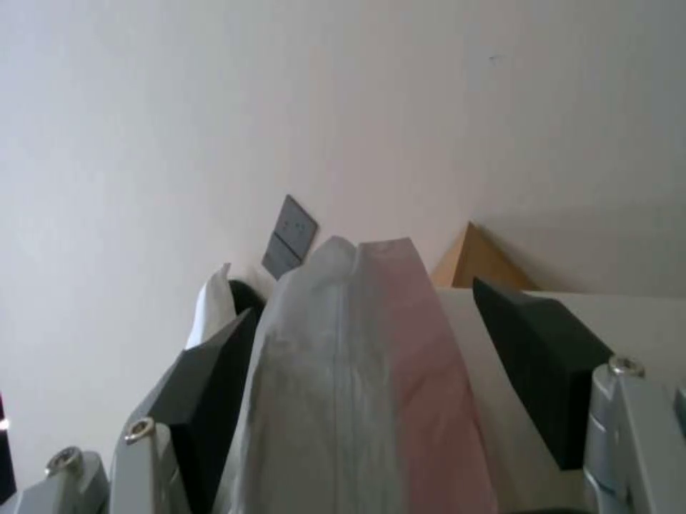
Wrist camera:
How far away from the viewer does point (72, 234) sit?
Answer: Close to 122.4 cm.
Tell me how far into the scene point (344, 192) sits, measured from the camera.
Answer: Estimated at 72.9 cm.
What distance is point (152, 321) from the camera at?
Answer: About 120.8 cm from the camera.
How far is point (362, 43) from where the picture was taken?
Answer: That's 61.3 cm.
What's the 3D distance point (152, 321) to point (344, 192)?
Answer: Looks like 86.4 cm.
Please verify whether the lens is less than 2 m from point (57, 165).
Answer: yes
